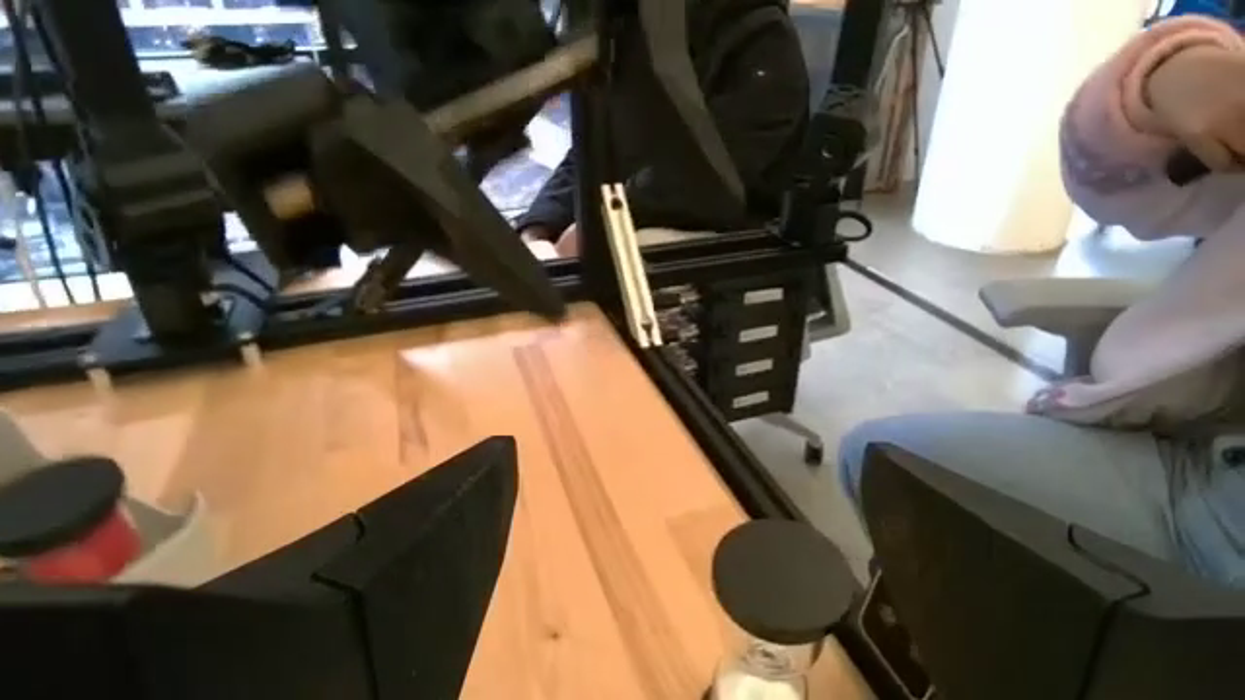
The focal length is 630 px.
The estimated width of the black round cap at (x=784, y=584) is 5 cm.
